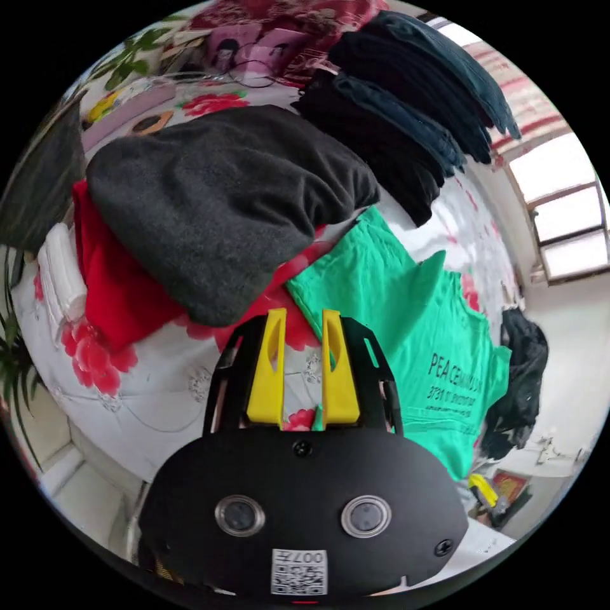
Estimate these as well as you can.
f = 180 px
shallower of the spot at pixel (417, 233) and the spot at pixel (227, 386) - the spot at pixel (227, 386)
range to the spot at pixel (220, 189) - 0.111 m
farthest of the spot at pixel (455, 256) and the spot at pixel (349, 187) - the spot at pixel (455, 256)
depth to the spot at pixel (233, 183) - 0.116 m
the spot at pixel (210, 174) observed depth - 0.106 m
measured distance the spot at pixel (220, 189) to the spot at pixel (210, 174) - 0.017 m
